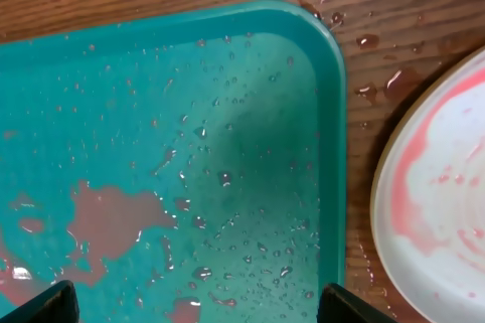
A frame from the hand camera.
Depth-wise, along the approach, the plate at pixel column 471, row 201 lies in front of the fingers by 9.0 cm.
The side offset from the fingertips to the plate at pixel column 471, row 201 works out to 15.5 cm to the right.
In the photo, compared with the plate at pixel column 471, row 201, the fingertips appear lower.
